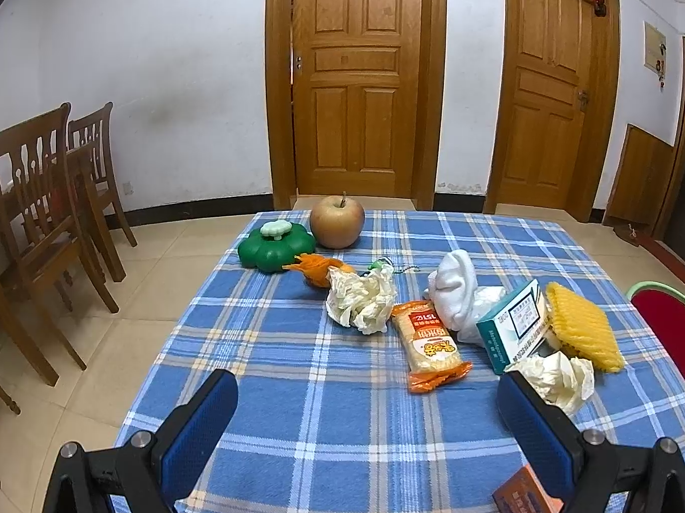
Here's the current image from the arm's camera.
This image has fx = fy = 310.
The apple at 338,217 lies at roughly 363 mm from the camera.
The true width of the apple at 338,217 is 70 mm.
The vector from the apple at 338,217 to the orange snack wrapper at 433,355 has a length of 210 mm.
